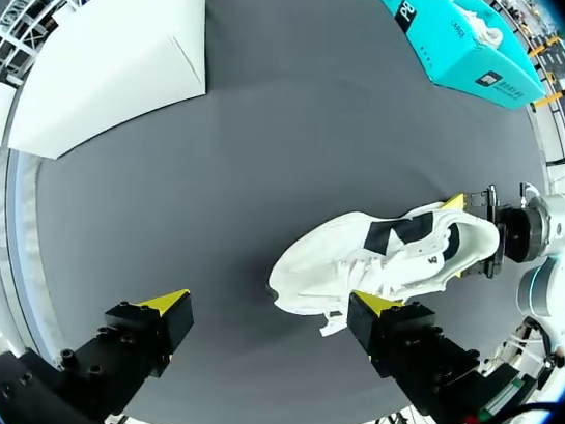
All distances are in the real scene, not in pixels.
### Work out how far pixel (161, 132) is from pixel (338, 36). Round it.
approx 33 cm

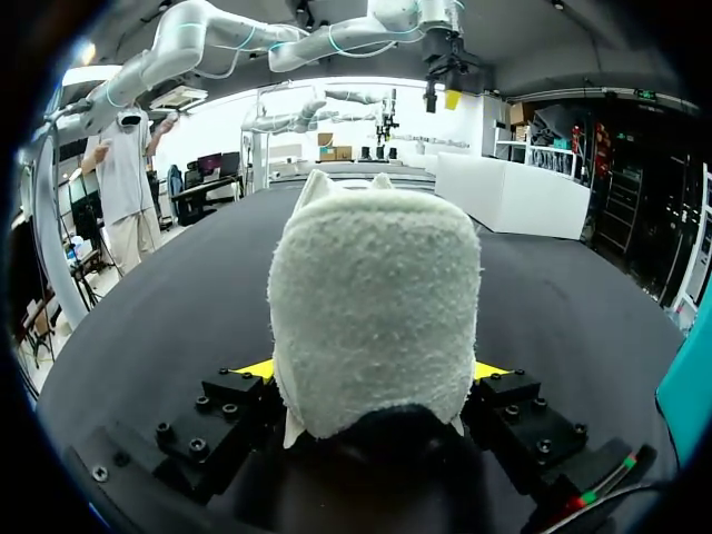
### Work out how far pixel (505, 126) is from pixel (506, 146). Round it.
approx 49 cm

